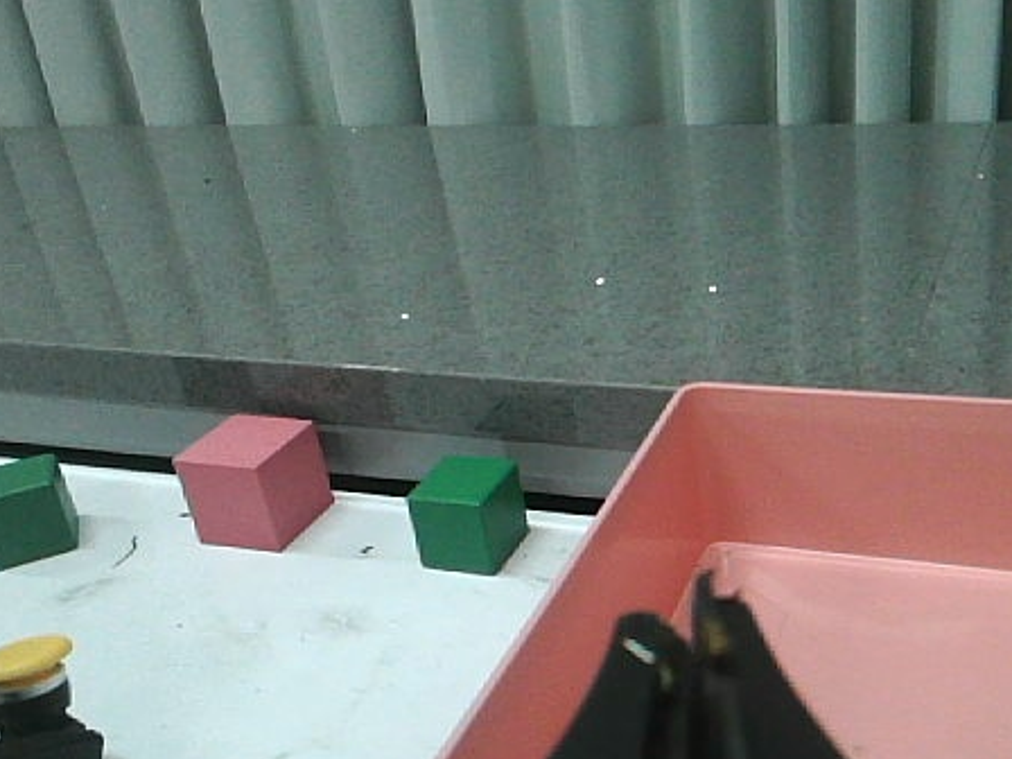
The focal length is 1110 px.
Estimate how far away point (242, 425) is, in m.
0.711
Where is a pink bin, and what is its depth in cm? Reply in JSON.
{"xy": [947, 561], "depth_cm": 60.5}
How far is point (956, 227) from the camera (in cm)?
84.1
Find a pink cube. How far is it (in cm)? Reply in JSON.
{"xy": [254, 477], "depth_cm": 66.1}
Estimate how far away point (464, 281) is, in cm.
82.3
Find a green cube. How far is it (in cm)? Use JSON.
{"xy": [470, 516], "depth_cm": 62.5}
